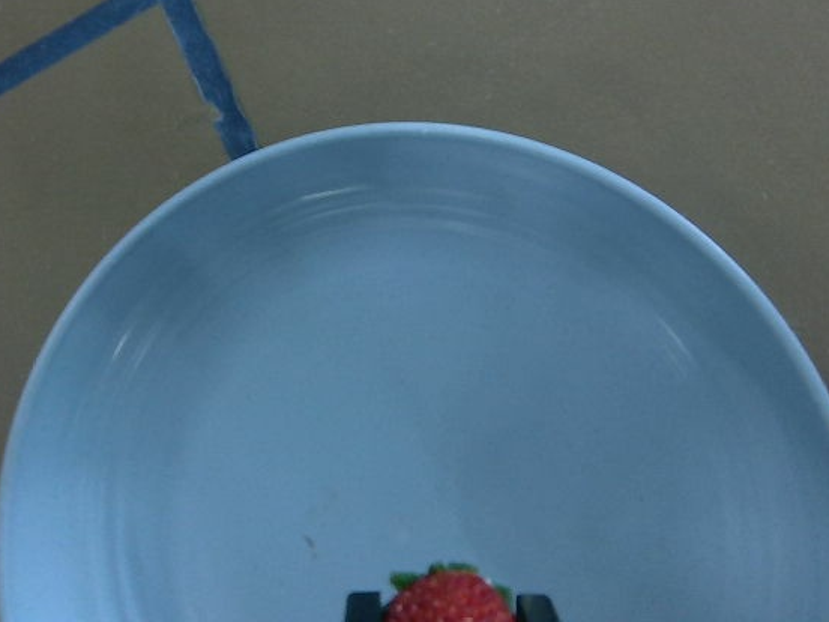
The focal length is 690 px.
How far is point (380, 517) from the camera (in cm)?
17.8
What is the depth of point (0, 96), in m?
0.215
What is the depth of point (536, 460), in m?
0.173
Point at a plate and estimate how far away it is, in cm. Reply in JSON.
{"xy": [209, 395], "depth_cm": 18.9}
